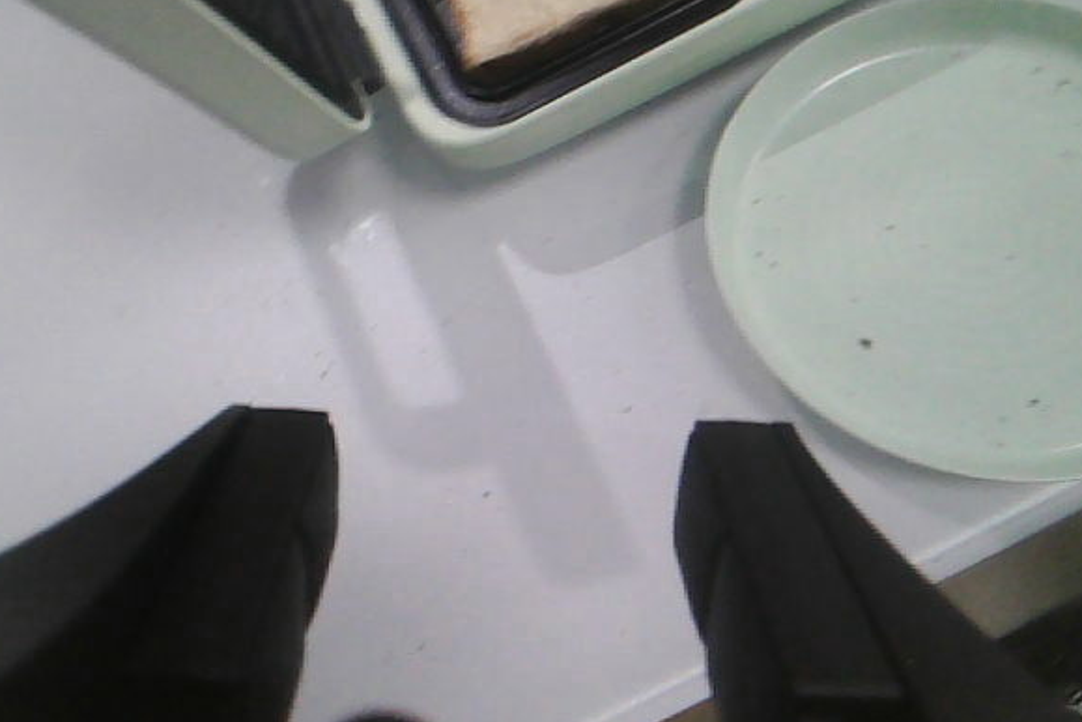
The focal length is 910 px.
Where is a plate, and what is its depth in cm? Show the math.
Location: (909, 191)
Opposite edges: (908, 2), (908, 459)
Span in pixels = 459 - 2 = 457 px
Real span: about 17.4 cm
Distance from the camera = focal length * real span / span in pixels = 910 * 17.4 / 457 = 34.6 cm
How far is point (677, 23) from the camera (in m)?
0.331
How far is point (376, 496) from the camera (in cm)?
35.5
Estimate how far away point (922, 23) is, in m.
0.359
